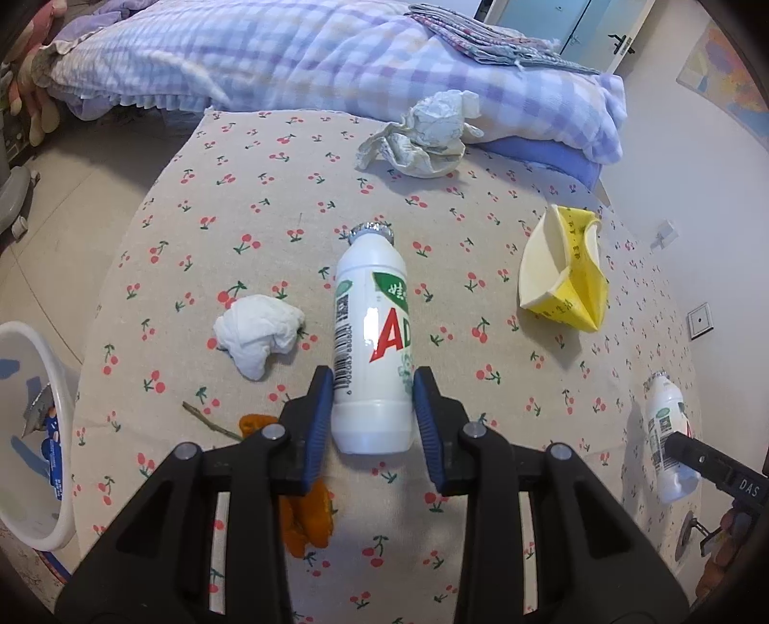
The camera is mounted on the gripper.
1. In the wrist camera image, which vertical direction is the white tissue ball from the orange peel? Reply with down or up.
Up
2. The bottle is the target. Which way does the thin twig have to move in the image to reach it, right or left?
Right
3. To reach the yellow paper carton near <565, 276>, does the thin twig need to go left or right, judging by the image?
Right
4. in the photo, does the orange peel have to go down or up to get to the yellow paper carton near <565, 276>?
Up
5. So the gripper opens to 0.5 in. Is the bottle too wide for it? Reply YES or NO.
YES
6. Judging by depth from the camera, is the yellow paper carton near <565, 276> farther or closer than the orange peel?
Farther
